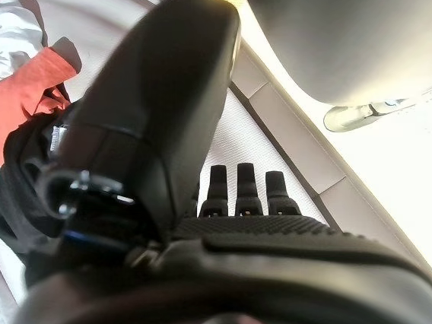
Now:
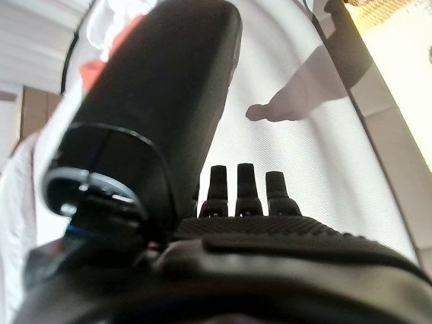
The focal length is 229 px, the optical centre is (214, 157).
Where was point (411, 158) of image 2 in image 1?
[293, 125]
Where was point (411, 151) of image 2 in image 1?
[291, 119]
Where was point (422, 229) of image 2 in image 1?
[315, 182]
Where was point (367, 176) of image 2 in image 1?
[259, 157]
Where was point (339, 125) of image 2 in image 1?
[225, 119]
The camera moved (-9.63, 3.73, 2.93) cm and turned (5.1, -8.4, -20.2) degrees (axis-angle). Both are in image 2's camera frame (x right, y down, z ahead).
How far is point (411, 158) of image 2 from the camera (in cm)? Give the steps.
Match in image 1: (293, 125)
Lens distortion: small
With the camera's turn undone = (293, 125) rotated by (-5.1, 8.4, 20.2) degrees = (335, 181)
Shift in x = 335 - 411 = -76 px
Pixels from centre = 335 - 214 = 121 px
Depth = (focal length * move right - pixels from centre * move ahead) / shift = (229 * (-9.63) - 121 * 2.93) / (-76) = (-2205.27 - 354.53) / (-76) = -2559.8 / (-76) = 33.7 cm
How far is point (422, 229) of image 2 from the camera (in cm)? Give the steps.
Match in image 1: (315, 182)
Lens distortion: small
With the camera's turn undone = (315, 182) rotated by (-5.1, 8.4, 20.2) degrees = (340, 248)
Shift in x = 340 - 422 = -82 px
Pixels from centre = 340 - 214 = 126 px
Depth = (focal length * move right - pixels from centre * move ahead) / shift = (229 * (-9.63) - 126 * 2.93) / (-82) = (-2205.27 - 369.18) / (-82) = -2574.45 / (-82) = 31.4 cm
